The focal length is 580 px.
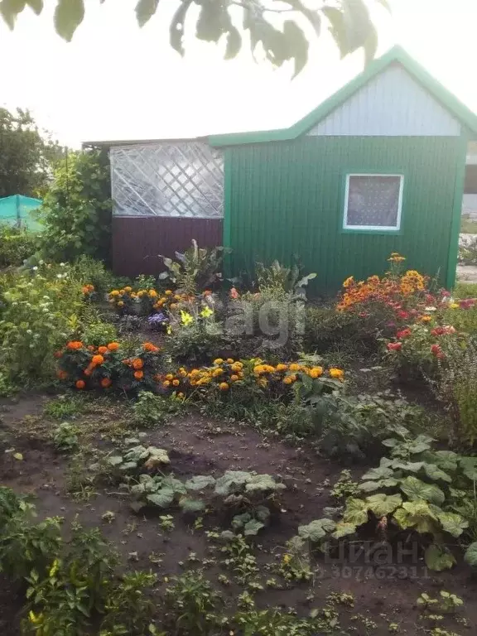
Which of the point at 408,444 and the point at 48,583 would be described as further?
the point at 408,444

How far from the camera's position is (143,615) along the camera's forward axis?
83.1 inches

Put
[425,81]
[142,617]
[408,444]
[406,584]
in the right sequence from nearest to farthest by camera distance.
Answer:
[142,617] → [406,584] → [408,444] → [425,81]

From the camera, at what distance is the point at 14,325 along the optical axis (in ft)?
17.0

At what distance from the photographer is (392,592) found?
2459mm

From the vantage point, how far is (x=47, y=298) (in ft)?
17.5

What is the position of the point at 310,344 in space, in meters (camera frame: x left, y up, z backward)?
(-0.75, -0.27, -5.96)

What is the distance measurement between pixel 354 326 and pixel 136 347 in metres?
2.28

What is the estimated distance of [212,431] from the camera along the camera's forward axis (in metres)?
4.13

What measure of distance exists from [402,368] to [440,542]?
2.34 meters

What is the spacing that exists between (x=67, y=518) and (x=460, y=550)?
1918 millimetres

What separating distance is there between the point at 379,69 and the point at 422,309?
3.93 metres

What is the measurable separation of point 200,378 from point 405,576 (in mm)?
2442

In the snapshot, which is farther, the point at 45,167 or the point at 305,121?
the point at 45,167

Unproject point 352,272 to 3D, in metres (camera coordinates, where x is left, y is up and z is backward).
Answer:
(-1.69, 0.67, -8.59)

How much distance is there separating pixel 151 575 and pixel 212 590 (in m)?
0.27

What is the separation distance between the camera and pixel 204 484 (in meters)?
3.13

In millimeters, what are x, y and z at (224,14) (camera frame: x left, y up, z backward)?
(33, 726, -1386)

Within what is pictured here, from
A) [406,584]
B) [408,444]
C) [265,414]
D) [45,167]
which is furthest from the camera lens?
[45,167]

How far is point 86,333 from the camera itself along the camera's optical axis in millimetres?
5441

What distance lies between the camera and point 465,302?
18.0 ft

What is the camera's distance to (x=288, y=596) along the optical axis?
8.00 ft

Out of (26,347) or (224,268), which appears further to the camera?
(224,268)
